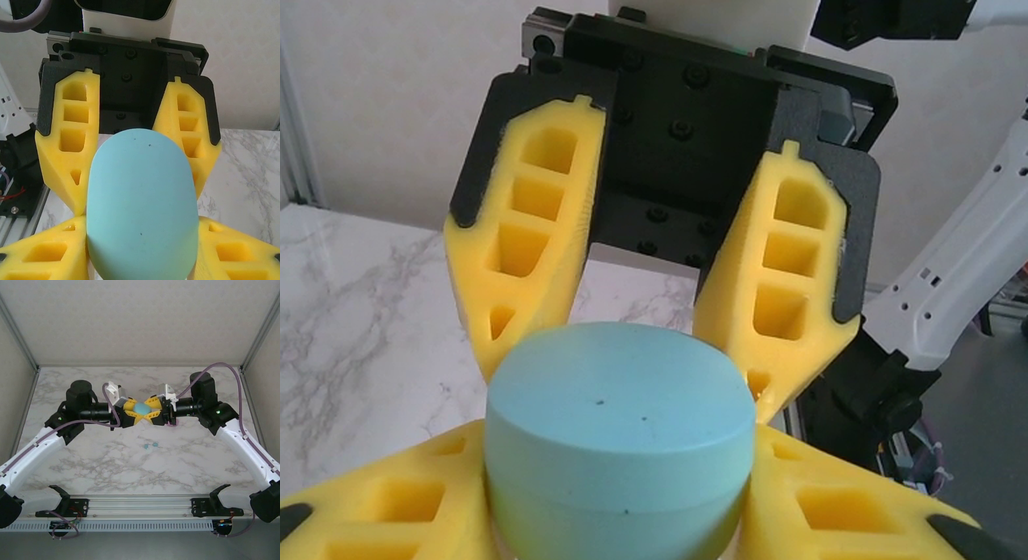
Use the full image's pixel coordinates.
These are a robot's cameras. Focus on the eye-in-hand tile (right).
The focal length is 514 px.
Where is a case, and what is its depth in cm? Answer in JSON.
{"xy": [615, 445], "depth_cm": 5.7}
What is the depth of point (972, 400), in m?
0.614
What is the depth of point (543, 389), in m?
0.069
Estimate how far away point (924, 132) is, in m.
0.621
